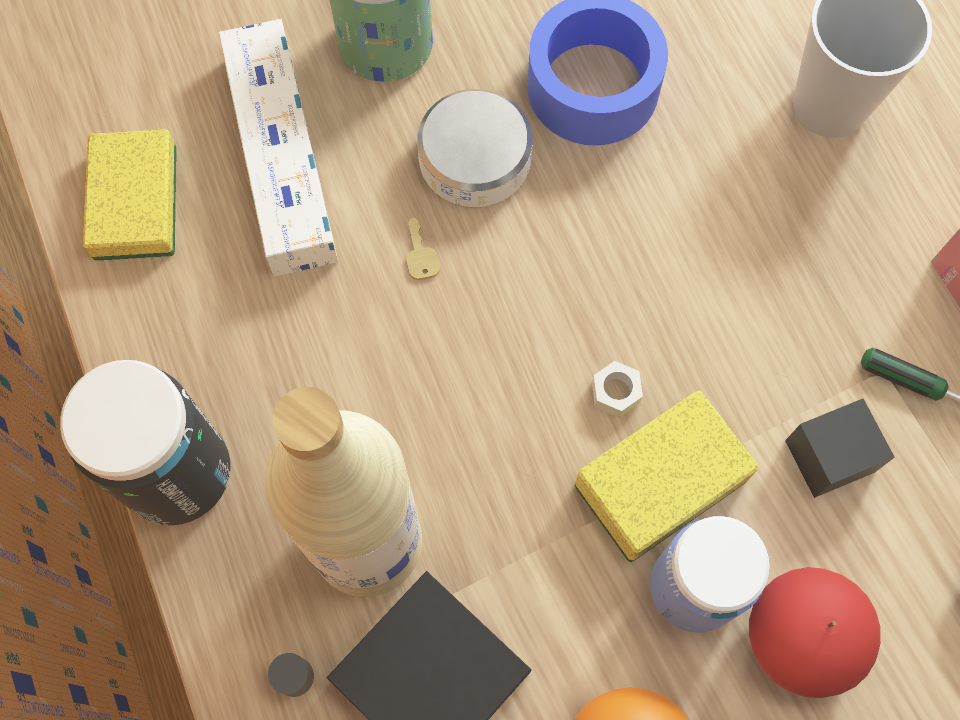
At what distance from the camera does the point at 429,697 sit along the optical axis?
76.8cm

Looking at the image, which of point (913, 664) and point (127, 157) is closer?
point (913, 664)

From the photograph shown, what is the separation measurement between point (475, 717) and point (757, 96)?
0.512 meters

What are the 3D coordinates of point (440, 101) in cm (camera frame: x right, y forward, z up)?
(-2.9, 90.0, 19.2)

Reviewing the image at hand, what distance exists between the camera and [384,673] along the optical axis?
2.535ft

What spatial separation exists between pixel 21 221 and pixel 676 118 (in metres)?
1.282

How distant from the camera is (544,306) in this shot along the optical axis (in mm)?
884

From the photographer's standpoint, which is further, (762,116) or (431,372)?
(762,116)

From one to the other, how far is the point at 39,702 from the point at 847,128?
3.076 ft

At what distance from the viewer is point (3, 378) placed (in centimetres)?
155.8

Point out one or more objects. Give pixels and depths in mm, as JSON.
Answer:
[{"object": "jar", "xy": [145, 442], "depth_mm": 708}]

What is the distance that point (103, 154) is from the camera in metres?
0.896

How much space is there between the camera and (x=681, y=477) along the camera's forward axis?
0.800m

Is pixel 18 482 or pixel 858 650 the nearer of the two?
pixel 858 650

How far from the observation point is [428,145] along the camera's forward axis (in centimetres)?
88.7

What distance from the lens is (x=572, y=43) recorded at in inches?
37.30

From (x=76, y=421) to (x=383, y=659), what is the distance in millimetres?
243

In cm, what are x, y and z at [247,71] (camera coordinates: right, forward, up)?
(-17.3, 90.5, 21.5)
